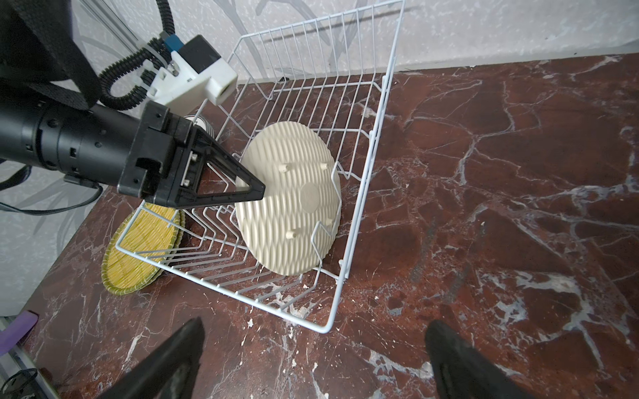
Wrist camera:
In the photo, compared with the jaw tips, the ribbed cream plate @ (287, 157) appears higher.
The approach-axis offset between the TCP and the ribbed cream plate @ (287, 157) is 19cm.
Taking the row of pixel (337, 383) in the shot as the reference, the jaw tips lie above it.
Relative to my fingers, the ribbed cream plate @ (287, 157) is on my left.
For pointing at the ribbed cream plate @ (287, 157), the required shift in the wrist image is up.
